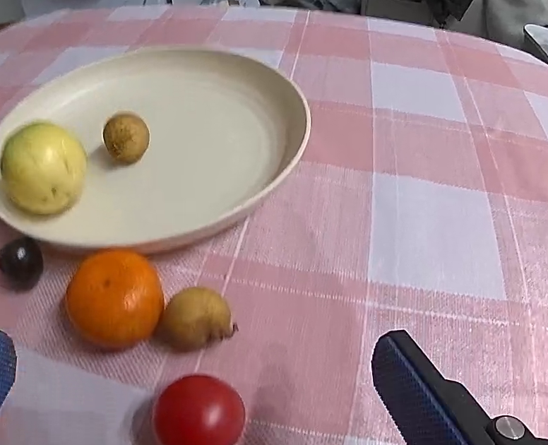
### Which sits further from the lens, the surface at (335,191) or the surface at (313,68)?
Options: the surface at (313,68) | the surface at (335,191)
the surface at (313,68)

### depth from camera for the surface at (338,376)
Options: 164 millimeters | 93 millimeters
164 millimeters

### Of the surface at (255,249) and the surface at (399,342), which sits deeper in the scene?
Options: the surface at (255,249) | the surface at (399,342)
the surface at (255,249)

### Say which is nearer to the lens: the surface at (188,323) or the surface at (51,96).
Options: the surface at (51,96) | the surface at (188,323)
the surface at (188,323)

